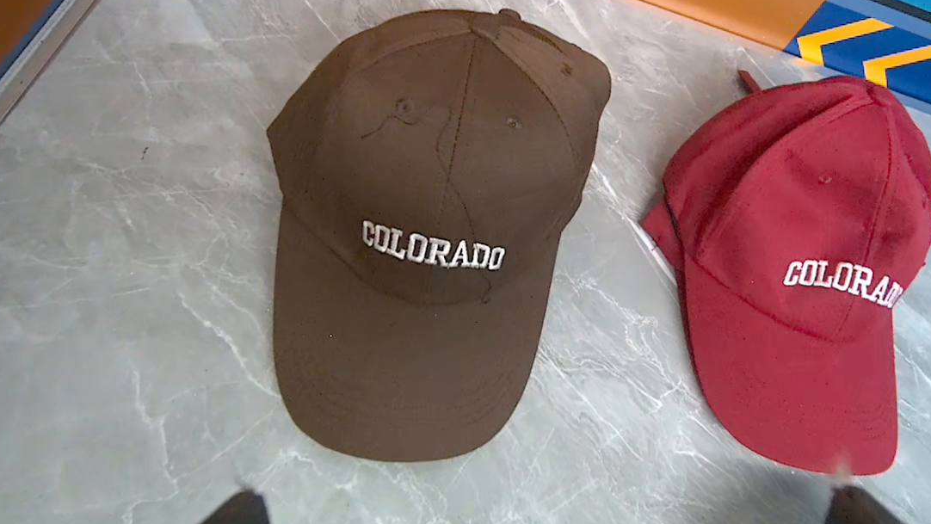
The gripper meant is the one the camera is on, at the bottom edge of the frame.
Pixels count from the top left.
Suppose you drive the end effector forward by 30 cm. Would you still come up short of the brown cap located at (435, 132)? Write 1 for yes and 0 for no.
0
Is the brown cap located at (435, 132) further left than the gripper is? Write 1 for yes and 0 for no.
1
